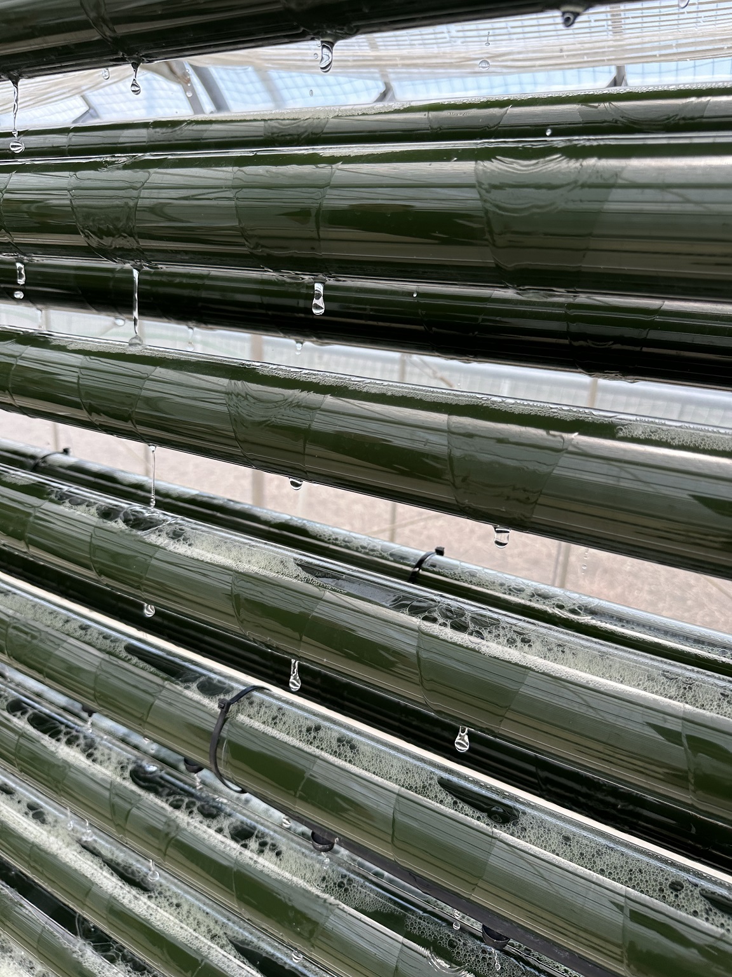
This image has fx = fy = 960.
The black zip tie located at (218, 733): more than 79 cm from the lens or not? (yes/no)
No
Assess if the point at (700, 446) is at a larger distance from the camera than the point at (103, 381). (yes/no)
No
Where along the depth axis is the water droplet located at (152, 475), counting from the camera?
59.5 cm
Figure out whether the point at (429, 829) or the point at (223, 808) is nearer the camera.
The point at (429, 829)
what is distance between the water droplet located at (152, 475) and the black zip tie located at (218, 733)
17.0 cm
